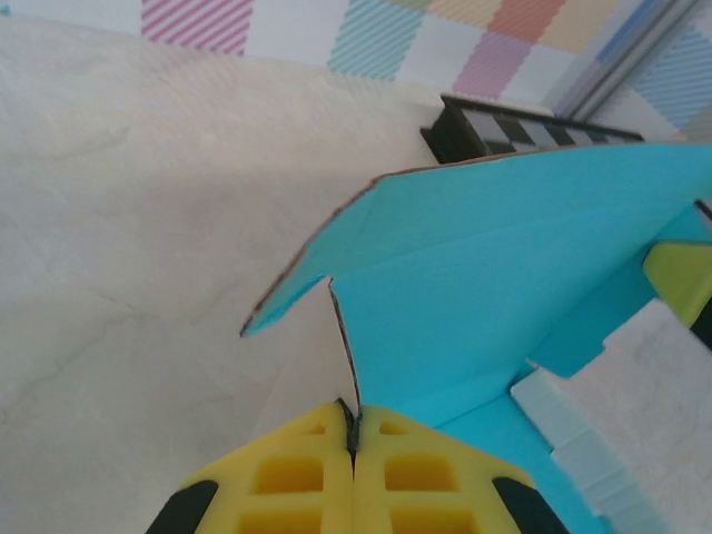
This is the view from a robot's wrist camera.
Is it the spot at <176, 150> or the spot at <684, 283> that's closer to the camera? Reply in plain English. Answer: The spot at <684, 283>.
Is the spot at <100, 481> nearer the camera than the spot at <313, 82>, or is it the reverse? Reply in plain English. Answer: The spot at <100, 481> is nearer.
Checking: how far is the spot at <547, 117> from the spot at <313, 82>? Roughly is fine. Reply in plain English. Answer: They're about 27 cm apart.
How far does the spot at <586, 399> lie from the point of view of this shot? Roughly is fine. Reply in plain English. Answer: It's 31 cm away.
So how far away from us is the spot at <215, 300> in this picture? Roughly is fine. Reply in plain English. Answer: 25 cm from the camera.
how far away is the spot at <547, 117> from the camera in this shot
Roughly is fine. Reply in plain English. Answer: Around 50 cm.
